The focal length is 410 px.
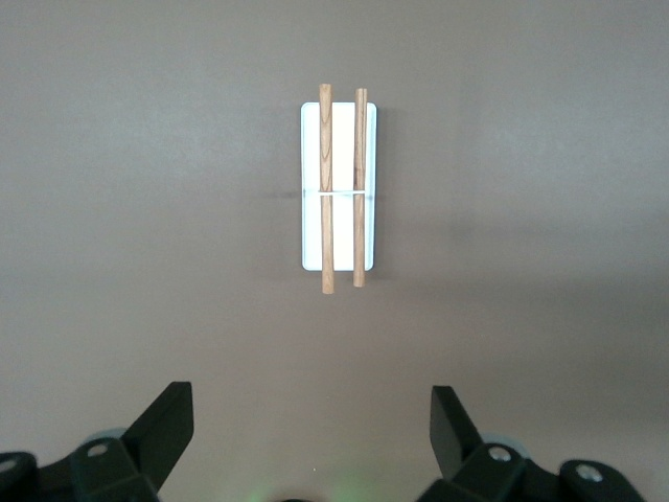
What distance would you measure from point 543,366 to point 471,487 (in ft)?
2.137

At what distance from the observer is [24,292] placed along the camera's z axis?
622 mm

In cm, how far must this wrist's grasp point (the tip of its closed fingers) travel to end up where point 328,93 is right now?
37.5

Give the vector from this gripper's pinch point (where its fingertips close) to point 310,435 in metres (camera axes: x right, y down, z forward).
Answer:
(-0.034, 0.238, 0.509)

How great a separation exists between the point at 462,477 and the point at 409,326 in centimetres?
55.1

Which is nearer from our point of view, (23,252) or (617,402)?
(23,252)

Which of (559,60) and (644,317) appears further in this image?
(644,317)

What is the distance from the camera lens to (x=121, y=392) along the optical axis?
65.5cm

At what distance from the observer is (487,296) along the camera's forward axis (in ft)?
2.069

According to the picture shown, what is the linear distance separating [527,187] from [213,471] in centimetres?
68.5

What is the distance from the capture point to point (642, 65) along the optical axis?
0.569 metres

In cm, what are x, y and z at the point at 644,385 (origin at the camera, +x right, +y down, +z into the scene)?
(50.5, 21.4, 66.1)

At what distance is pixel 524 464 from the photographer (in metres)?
0.099

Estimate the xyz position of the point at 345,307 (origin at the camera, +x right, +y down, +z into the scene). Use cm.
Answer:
(1.2, 8.2, 63.3)

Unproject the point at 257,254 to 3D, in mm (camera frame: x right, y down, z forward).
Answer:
(-122, -1, 616)

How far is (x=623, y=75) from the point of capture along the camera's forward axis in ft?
1.875

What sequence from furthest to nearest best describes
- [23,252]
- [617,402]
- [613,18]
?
[617,402] > [23,252] > [613,18]

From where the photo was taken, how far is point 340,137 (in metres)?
0.575

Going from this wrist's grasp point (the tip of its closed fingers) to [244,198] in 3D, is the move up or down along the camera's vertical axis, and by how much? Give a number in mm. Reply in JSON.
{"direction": "up", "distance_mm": 147}

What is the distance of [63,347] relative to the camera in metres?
0.640

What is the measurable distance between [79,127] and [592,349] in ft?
2.804

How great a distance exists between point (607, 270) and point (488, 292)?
188mm

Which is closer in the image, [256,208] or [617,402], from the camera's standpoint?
[256,208]

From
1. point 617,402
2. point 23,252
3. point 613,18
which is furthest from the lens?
point 617,402

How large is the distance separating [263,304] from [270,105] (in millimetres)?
297

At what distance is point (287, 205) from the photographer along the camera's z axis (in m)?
0.602

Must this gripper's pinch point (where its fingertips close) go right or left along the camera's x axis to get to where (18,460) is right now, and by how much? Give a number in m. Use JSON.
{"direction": "left", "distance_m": 0.075}
